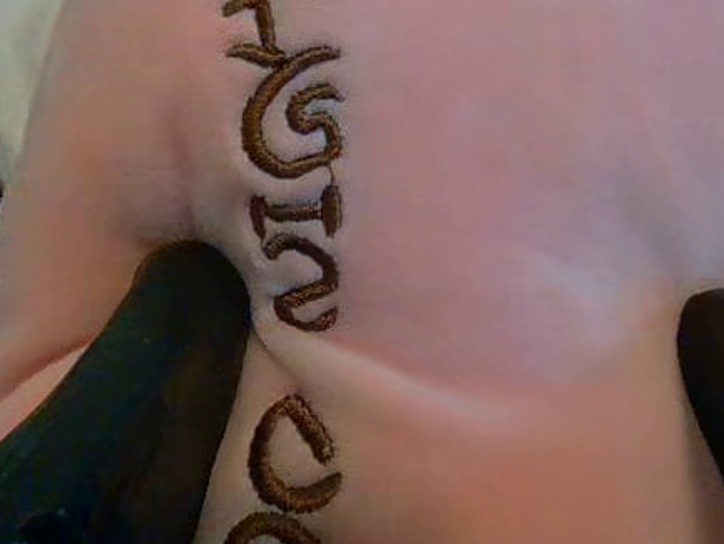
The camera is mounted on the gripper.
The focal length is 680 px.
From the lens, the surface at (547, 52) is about 94 millimetres away.
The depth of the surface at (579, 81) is 94 millimetres.
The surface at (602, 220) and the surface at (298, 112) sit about 43 millimetres from each other.
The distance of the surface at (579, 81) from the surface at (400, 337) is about 44 millimetres.
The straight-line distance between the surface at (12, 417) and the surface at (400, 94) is 64 millimetres.
